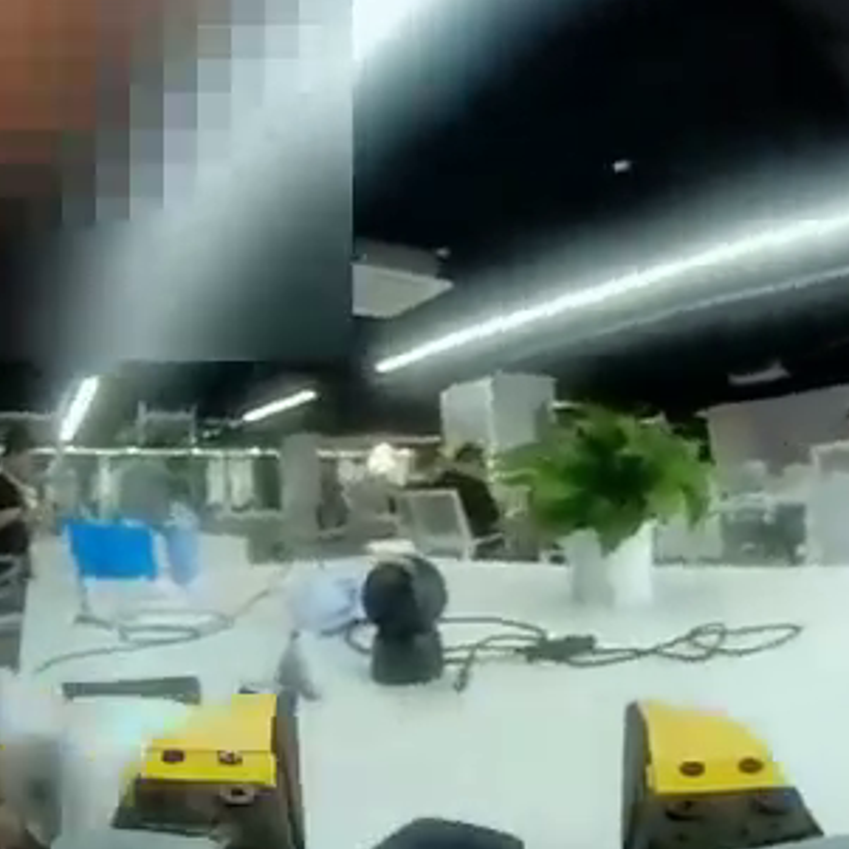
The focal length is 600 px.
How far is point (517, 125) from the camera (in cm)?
265.8
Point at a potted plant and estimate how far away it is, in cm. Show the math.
Position in the image: (605, 478)
Opposite edges: (557, 537), (698, 450)
Size in the image = √((698 − 557)² + (537 − 450)²) = 166 px
True size ≈ 26.3 cm
Depth = focal length × true size / size in the image = 600 × 26.3 / 166 = 95.1 cm
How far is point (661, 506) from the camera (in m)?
0.88
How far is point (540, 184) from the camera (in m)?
3.18
